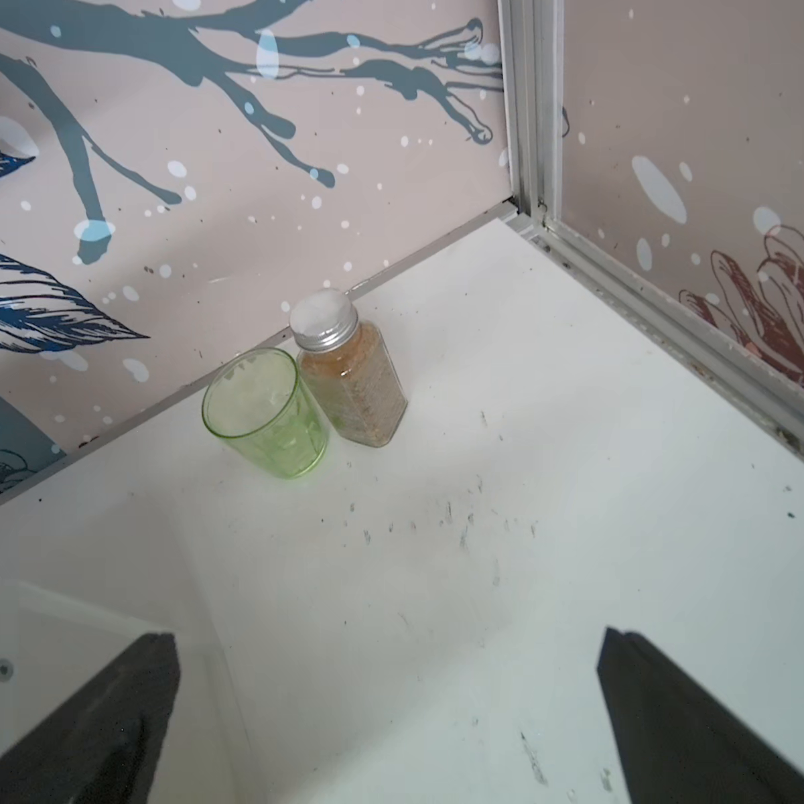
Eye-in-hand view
distance gripper fingertips→the green cup? Answer in centimeters.
Answer:
22.4 cm.
